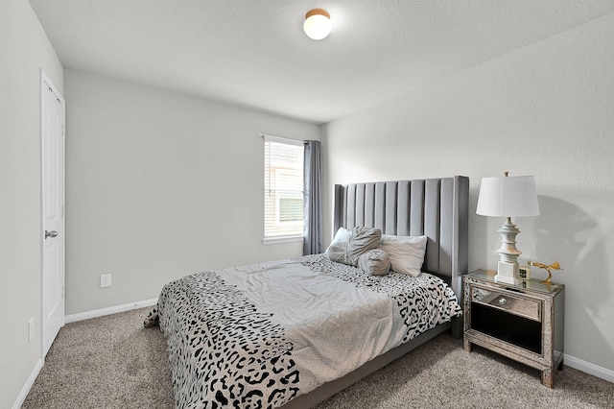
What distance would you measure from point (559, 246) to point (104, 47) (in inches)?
162

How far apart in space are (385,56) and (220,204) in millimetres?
2578

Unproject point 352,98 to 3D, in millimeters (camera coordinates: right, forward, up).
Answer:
(574, 3430, 1335)

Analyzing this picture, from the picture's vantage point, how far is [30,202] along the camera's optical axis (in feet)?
6.07

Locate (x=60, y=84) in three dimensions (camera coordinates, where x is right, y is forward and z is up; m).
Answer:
(-2.38, 2.64, 1.16)

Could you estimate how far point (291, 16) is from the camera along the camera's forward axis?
6.43 ft

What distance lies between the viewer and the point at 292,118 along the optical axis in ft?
13.9

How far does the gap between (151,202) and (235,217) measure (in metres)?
1.03

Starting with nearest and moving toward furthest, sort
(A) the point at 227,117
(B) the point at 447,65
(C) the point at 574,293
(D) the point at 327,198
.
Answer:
(C) the point at 574,293 → (B) the point at 447,65 → (A) the point at 227,117 → (D) the point at 327,198

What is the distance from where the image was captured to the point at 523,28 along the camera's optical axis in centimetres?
208

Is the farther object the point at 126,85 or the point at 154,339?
the point at 126,85

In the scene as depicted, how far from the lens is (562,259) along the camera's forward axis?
2133mm

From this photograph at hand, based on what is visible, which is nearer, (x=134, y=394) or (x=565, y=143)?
(x=134, y=394)

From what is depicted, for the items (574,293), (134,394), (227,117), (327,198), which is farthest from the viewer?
(327,198)

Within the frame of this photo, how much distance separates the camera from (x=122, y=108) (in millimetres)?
2998

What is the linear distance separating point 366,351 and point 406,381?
45cm

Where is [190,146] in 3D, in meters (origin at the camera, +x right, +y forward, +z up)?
(-1.46, 3.40, 0.73)

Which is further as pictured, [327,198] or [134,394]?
[327,198]

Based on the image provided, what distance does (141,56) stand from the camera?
2.49m

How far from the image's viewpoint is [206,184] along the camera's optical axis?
352cm

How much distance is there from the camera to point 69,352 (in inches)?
86.6

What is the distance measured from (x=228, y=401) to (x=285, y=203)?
3.15 metres

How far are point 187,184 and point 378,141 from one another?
251cm
